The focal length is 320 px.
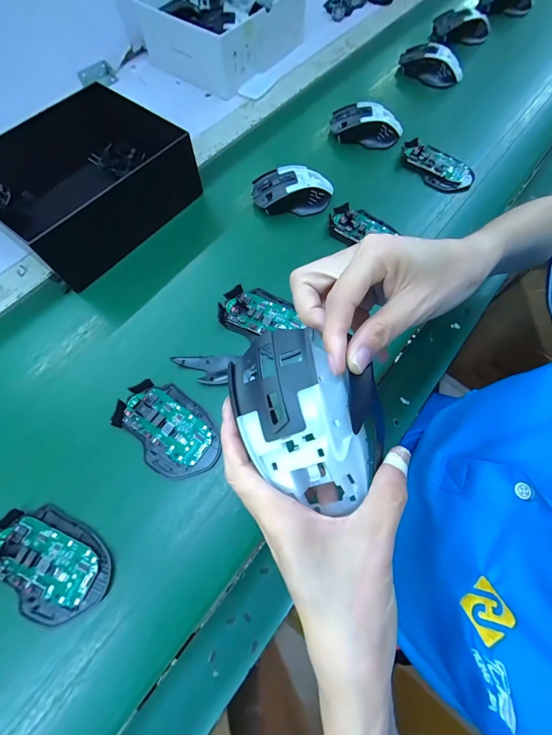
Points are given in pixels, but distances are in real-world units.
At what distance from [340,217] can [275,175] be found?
0.358ft

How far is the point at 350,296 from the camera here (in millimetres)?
176

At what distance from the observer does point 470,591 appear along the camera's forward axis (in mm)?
199

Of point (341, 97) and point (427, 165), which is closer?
point (427, 165)

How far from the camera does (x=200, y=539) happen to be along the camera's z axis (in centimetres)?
32.9

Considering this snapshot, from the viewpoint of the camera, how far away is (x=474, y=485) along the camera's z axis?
23.3 centimetres

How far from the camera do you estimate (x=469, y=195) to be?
1.512ft

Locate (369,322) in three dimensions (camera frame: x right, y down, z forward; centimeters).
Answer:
(5.3, -2.6, 18.1)

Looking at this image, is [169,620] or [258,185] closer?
[169,620]

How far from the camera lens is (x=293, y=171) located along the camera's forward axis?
432mm

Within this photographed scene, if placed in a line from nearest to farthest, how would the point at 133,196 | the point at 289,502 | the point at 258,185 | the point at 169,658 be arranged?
the point at 289,502, the point at 169,658, the point at 133,196, the point at 258,185

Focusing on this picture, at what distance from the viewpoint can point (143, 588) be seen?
0.305 m

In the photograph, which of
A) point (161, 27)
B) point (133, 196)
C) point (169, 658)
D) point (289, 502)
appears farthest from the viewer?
point (161, 27)

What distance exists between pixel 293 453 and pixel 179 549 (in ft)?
0.717

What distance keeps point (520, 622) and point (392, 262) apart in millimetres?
200

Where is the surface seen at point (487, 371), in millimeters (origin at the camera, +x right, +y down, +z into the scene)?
(398, 6, 604)

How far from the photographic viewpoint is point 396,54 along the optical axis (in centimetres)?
58.0

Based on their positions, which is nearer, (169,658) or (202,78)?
(169,658)

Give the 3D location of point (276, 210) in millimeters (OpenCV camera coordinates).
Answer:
(1, -222, 446)

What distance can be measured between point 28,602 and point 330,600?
11.31 inches

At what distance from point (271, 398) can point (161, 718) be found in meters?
0.292

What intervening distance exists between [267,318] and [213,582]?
0.885ft

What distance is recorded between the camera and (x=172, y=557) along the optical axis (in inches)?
12.65
